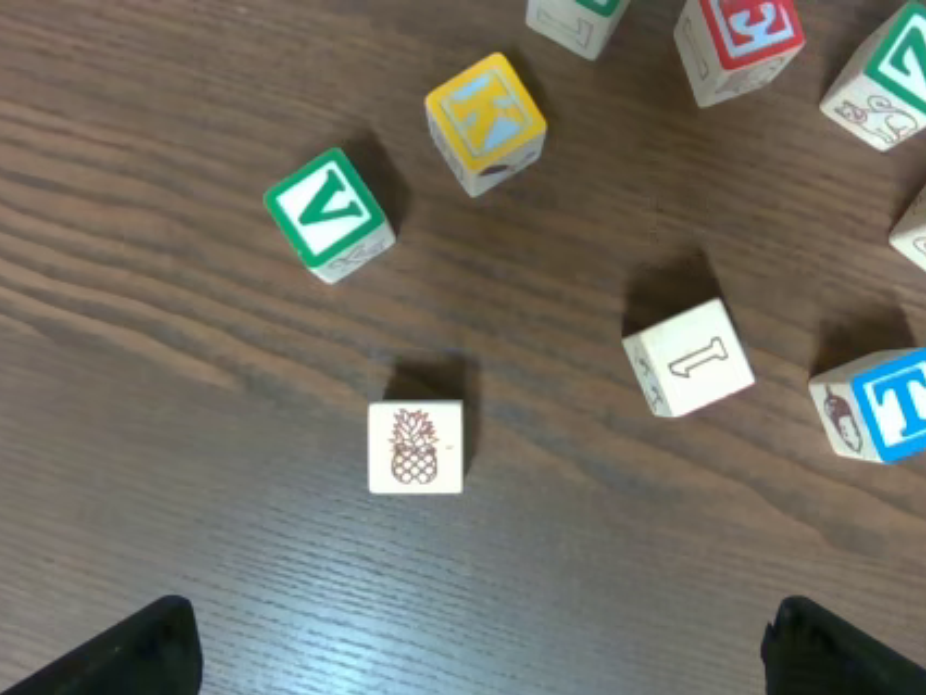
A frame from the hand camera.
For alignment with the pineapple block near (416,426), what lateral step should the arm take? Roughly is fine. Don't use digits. Left two centimetres.
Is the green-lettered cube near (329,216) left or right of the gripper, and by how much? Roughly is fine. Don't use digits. Left five centimetres.
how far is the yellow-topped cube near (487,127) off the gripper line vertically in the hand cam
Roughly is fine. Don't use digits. Up five centimetres.
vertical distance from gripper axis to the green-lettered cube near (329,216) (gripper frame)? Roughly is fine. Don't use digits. Up two centimetres.
